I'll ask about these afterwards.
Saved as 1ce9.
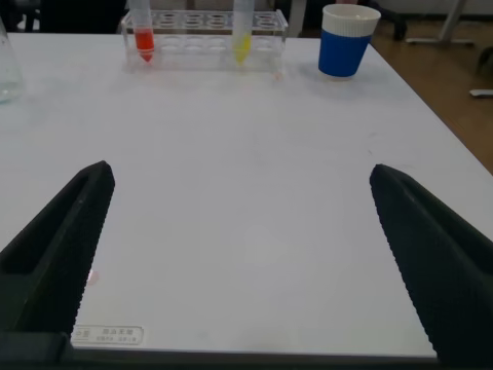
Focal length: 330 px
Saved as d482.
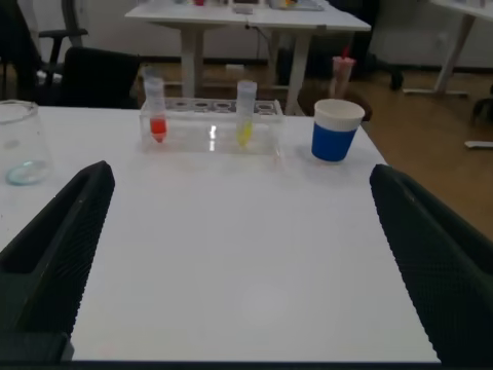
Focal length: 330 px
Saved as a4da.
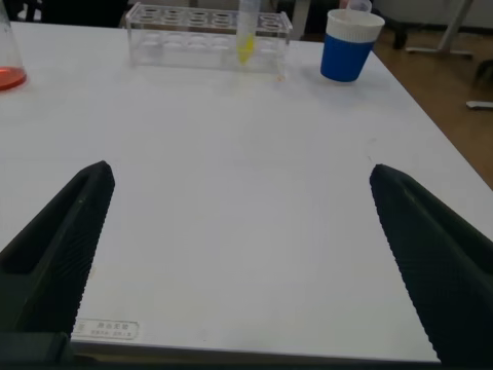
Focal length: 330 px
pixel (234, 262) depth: 26.4 cm
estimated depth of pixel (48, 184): 30.1 cm
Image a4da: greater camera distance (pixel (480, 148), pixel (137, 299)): pixel (480, 148)
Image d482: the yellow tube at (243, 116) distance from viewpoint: 56.1 cm
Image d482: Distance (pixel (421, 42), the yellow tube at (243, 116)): 348.8 cm
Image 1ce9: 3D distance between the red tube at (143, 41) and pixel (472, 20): 387.5 cm
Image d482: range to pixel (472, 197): 179.4 cm
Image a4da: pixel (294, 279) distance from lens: 26.1 cm
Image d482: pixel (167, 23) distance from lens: 158.7 cm
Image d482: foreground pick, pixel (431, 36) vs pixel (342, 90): pixel (342, 90)
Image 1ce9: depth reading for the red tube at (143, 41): 48.5 cm
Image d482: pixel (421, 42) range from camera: 335.1 cm
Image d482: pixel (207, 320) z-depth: 33.2 cm
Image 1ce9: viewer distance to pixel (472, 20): 333.0 cm
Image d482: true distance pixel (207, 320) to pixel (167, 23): 159.4 cm
